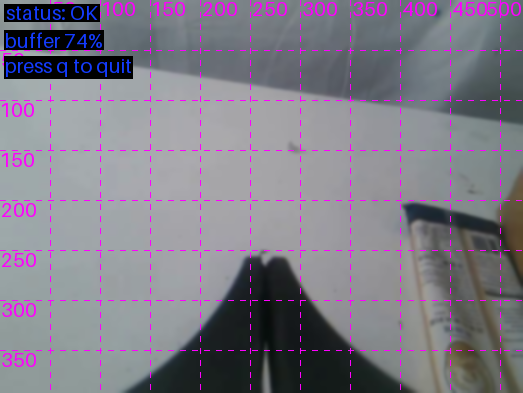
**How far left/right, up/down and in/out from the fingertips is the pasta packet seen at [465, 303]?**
Right: 15.4 cm, down: 12.5 cm, forward: 15.6 cm.

